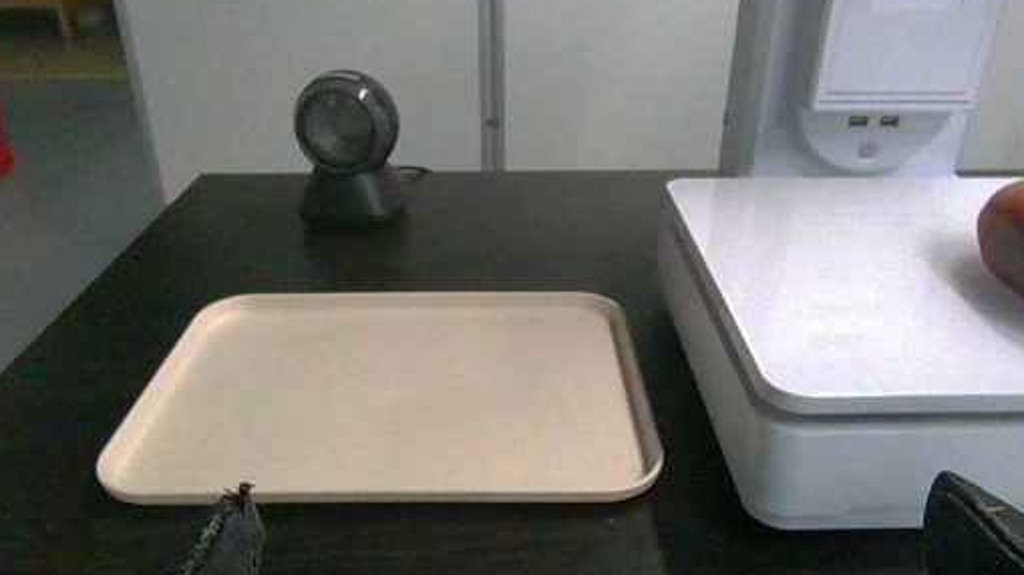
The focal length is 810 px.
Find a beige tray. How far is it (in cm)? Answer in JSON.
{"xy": [351, 395], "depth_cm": 50.0}
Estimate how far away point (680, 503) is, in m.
0.412
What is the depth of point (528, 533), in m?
0.397
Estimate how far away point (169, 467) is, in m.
0.439
